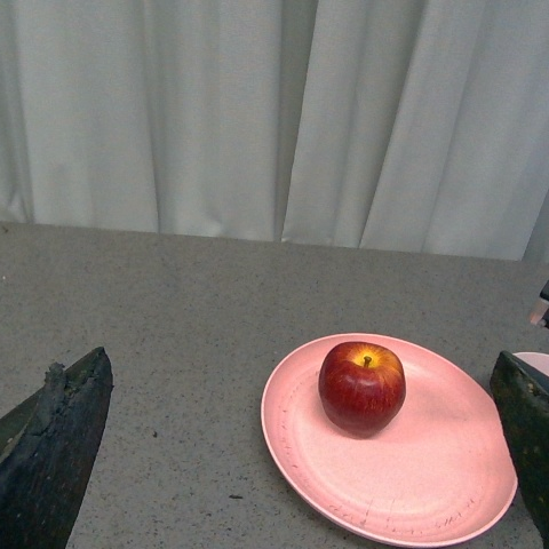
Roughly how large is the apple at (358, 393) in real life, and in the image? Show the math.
Physical size ~ 8.2 cm
Edges: (347, 430), (375, 344)
Size in pixels = sqrt((375 - 347)**2 + (430 - 344)**2) = 90 px
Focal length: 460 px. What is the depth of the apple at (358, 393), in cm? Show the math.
Depth = focal length * physical size / size in pixels = 460 * 8.2 / 90 = 41.9 cm
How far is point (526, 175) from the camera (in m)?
0.67
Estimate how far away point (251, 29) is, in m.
0.58
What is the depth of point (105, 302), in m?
0.59
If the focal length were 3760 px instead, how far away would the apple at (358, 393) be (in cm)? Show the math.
Depth = focal length * physical size / size in pixels = 3760 * 8.2 / 90 = 342.6 cm
